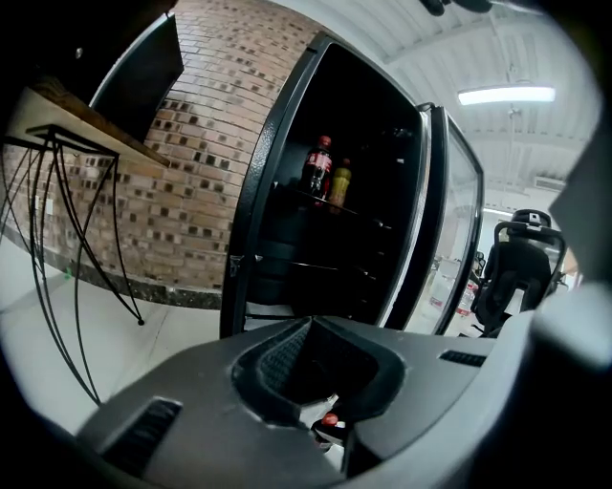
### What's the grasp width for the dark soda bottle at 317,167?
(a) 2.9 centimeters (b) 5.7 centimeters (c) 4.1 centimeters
b

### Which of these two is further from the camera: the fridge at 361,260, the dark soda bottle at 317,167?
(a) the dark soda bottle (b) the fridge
b

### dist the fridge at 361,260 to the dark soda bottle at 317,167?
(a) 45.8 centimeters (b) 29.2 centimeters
b

